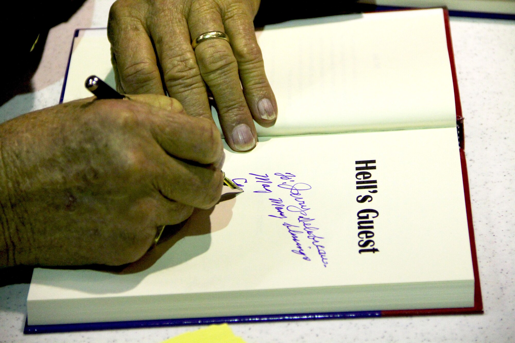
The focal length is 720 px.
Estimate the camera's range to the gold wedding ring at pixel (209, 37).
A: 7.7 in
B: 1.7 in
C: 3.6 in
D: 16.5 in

D

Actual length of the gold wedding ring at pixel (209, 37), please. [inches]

0.8 in

